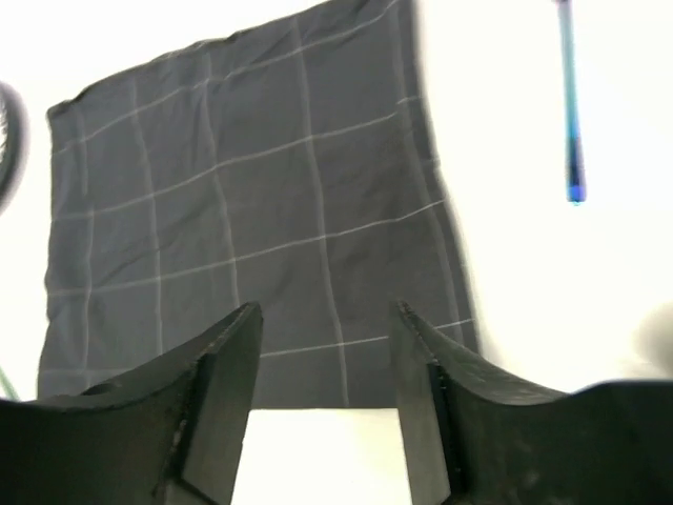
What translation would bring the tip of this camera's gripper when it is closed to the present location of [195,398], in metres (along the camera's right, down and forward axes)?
(-0.023, 0.009, -0.067)

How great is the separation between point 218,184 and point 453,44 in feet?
0.775

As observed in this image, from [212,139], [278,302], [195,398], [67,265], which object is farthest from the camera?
[67,265]

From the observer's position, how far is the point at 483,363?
0.294 ft

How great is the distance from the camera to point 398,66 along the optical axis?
13.31 inches

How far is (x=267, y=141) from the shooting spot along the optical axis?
14.67 inches

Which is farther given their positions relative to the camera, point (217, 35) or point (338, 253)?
point (217, 35)

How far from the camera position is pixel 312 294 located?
345 millimetres

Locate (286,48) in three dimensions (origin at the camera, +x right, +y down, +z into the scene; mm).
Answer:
(-47, -188, 376)

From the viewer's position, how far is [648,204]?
0.267 meters

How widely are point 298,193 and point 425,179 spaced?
0.361ft

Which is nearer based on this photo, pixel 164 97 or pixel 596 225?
pixel 596 225

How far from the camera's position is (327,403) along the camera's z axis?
33.4 cm

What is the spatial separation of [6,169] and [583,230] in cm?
64.9

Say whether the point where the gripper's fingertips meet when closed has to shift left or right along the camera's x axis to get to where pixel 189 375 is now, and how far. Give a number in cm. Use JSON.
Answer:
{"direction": "left", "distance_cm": 2.5}

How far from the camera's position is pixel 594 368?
0.877 ft

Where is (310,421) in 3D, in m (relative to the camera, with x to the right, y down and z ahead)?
(-0.023, 0.135, 0.338)

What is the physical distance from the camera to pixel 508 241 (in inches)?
11.67

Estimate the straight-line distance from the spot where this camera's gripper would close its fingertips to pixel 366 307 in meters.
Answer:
0.179

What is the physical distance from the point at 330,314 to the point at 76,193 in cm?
34.7

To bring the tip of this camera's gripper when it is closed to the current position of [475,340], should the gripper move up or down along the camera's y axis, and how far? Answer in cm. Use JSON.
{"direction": "down", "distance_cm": 3.9}

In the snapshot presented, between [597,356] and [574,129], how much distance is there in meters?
0.155

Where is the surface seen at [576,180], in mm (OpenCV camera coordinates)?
(164, -52, 284)

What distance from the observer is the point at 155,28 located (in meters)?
0.462

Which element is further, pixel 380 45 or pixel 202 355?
pixel 380 45

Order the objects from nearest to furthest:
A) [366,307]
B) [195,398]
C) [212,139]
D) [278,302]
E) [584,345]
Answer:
1. [195,398]
2. [584,345]
3. [366,307]
4. [278,302]
5. [212,139]

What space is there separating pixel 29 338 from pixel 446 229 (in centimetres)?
49.3
